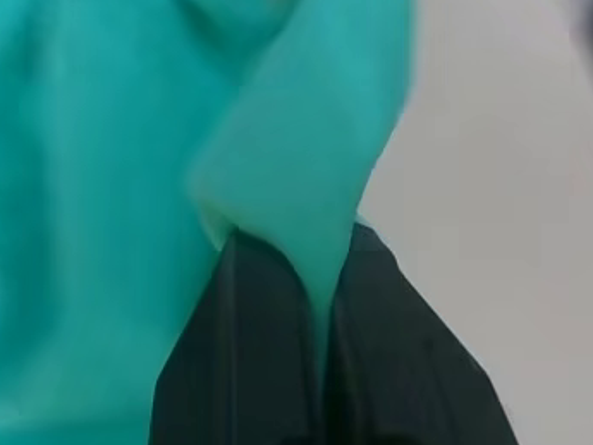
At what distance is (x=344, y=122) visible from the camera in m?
0.092

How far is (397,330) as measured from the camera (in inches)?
2.75

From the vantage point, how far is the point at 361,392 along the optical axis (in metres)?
0.065

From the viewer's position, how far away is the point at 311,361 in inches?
2.65

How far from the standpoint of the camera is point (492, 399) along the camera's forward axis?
6.7 cm

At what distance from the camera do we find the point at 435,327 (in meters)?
0.071

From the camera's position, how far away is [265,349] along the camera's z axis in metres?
0.066
